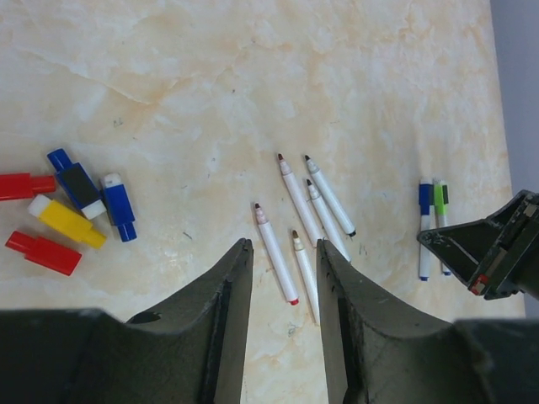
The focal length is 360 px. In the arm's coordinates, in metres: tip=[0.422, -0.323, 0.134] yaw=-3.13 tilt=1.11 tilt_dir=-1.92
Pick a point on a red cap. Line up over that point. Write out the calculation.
Red cap: pixel (3, 187)
Spot straight below the gripper: (184, 248)
Offset right in the image: about -0.099 m
Offset up in the image: about 0.030 m
Image right, in the arm's axes = (cos(yaw), sin(yaw)) = (cos(-3.13), sin(-3.13)) = (-1.000, -0.012)
Image up, in the arm's axes = (-sin(yaw), cos(yaw)) = (0.012, -1.000)
Move = offset right * image right + offset up * image up = -0.099 * (-1.000, -0.012) + 0.030 * (0.012, -1.000) = (0.099, -0.029) m
Goal = tip + move = (0.422, -0.323) + (0.099, -0.029) = (0.521, -0.352) m
Distance to move = sqrt(0.099^2 + (-0.029)^2) = 0.103 m
Lined up before moving (within 0.02 m)? 0.103 >= 0.02, so no
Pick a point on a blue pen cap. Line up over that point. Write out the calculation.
Blue pen cap: pixel (58, 157)
Spot straight below the gripper: (184, 248)
Offset right in the image: about -0.076 m
Offset up in the image: about 0.049 m
Image right, in the arm's axes = (cos(yaw), sin(yaw)) = (cos(-3.13), sin(-3.13)) = (-1.000, -0.012)
Image up, in the arm's axes = (-sin(yaw), cos(yaw)) = (0.012, -1.000)
Move = offset right * image right + offset up * image up = -0.076 * (-1.000, -0.012) + 0.049 * (0.012, -1.000) = (0.077, -0.048) m
Goal = tip + move = (0.422, -0.323) + (0.077, -0.048) = (0.499, -0.371) m
Distance to move = sqrt(0.077^2 + (-0.048)^2) = 0.091 m
Lined up before moving (within 0.02 m)? 0.091 >= 0.02, so no
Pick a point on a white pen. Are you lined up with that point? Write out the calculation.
White pen: pixel (264, 225)
Spot straight below the gripper: (184, 248)
Offset right in the image: about 0.059 m
Offset up in the image: about 0.018 m
Image right, in the arm's axes = (cos(yaw), sin(yaw)) = (cos(-3.13), sin(-3.13)) = (-1.000, -0.012)
Image up, in the arm's axes = (-sin(yaw), cos(yaw)) = (0.012, -1.000)
Move = offset right * image right + offset up * image up = 0.059 * (-1.000, -0.012) + 0.018 * (0.012, -1.000) = (-0.059, -0.019) m
Goal = tip + move = (0.422, -0.323) + (-0.059, -0.019) = (0.363, -0.342) m
Distance to move = sqrt((-0.059)^2 + (-0.019)^2) = 0.062 m
Lined up (within 0.02 m)? 0.062 >= 0.02, so no
